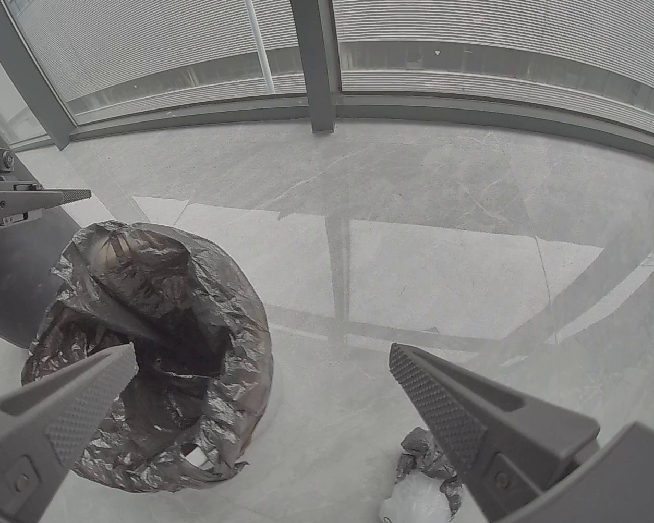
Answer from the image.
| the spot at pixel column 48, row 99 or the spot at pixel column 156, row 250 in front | The spot at pixel column 156, row 250 |
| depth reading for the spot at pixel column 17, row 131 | 103.6 centimeters |
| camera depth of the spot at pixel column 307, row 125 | 77.0 centimeters |
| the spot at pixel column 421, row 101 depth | 70.9 centimeters |
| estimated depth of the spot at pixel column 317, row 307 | 46.2 centimeters |
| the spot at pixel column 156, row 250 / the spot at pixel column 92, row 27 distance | 117.5 centimeters |
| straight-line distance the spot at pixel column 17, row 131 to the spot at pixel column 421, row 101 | 271.7 centimeters |
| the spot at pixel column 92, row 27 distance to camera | 52.4 centimeters |
